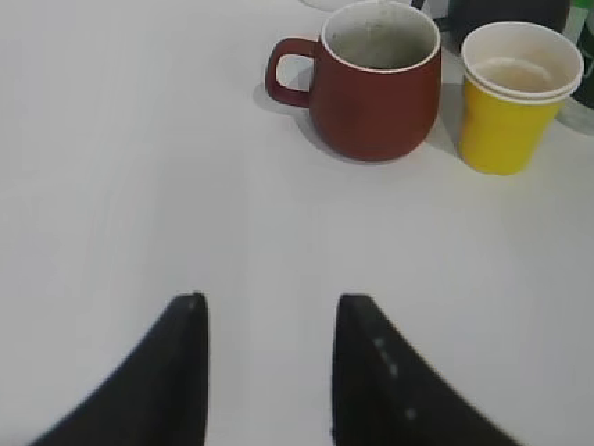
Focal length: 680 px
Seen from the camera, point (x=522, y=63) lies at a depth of 452 millimeters.
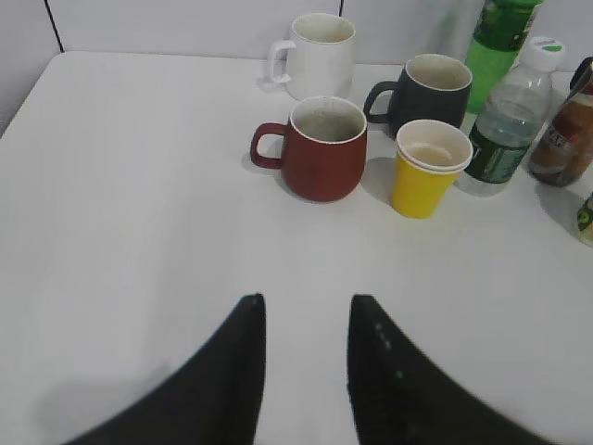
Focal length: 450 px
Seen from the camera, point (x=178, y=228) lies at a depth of 441 millimeters.
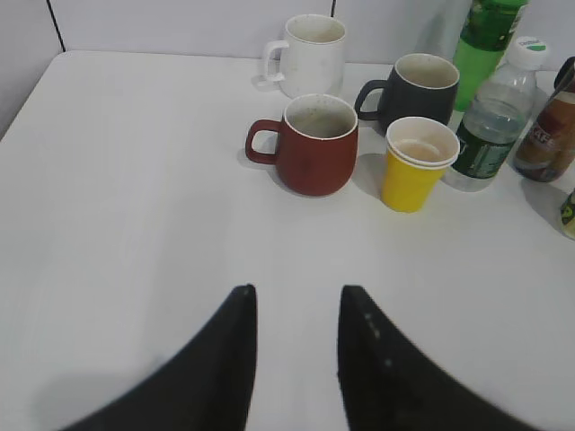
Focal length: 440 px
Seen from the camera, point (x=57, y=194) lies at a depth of 458 millimeters.
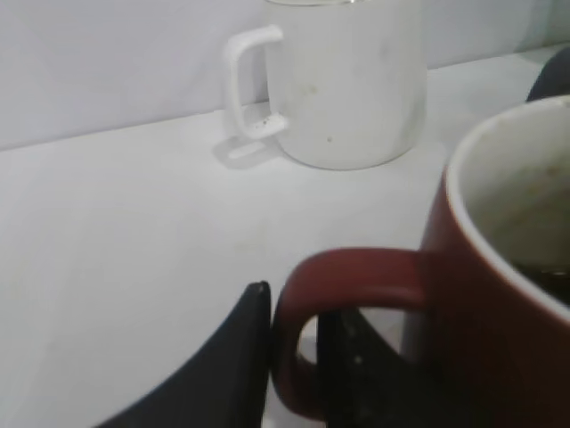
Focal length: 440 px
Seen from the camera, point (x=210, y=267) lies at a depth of 187 millimeters.
